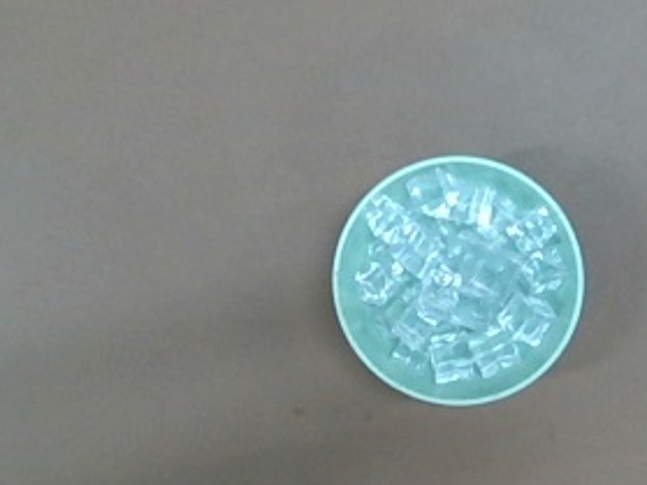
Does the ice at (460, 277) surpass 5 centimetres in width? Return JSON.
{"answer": true}
